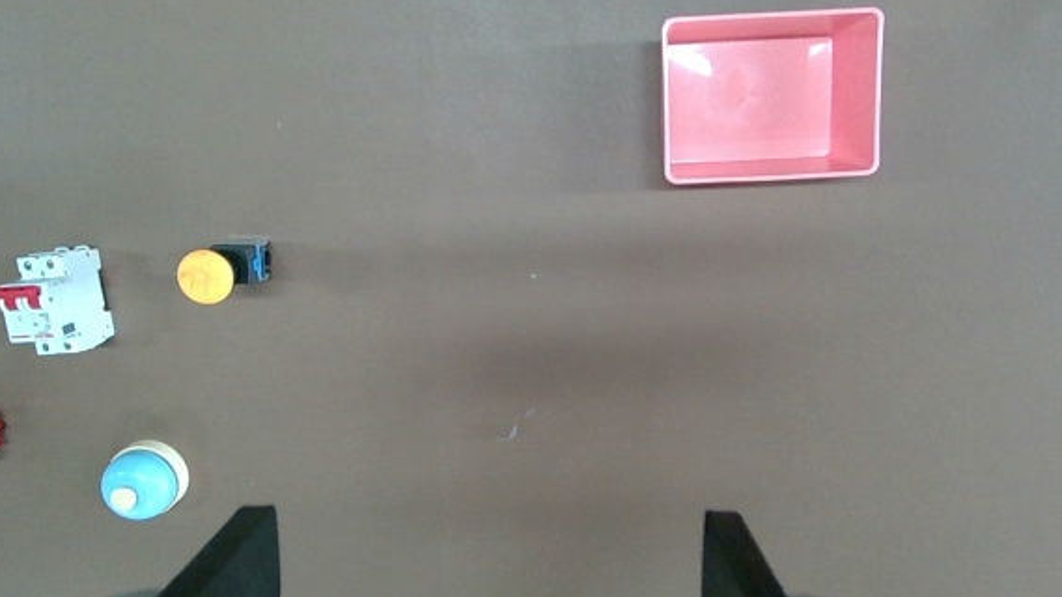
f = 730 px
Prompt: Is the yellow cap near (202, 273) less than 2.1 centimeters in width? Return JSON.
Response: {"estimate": false}

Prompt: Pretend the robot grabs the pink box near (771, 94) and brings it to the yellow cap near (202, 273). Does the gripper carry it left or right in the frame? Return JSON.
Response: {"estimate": "left"}

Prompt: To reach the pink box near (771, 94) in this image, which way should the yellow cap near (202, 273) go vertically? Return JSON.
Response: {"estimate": "up"}

